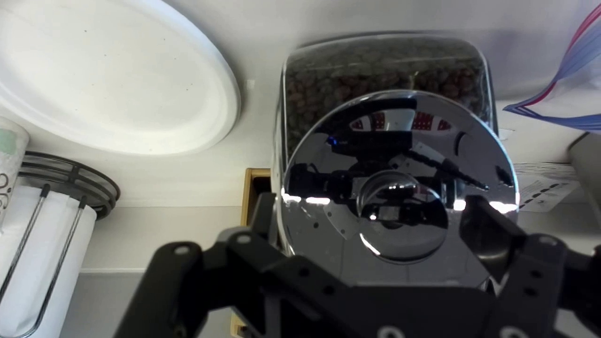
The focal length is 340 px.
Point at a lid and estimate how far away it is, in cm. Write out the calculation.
Location: (381, 181)
Endpoints: (283, 185), (517, 190)
Apparent span = √((517 - 283)² + (190 - 185)²) = 234 px
Real span ≈ 12.0 cm
Distance from the camera = focal length · real span / apparent span = 340 · 12.0 / 234 = 17.4 cm
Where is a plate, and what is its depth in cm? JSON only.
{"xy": [118, 79], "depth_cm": 32.0}
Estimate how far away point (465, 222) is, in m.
0.155
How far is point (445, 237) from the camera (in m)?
0.178
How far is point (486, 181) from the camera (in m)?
0.178
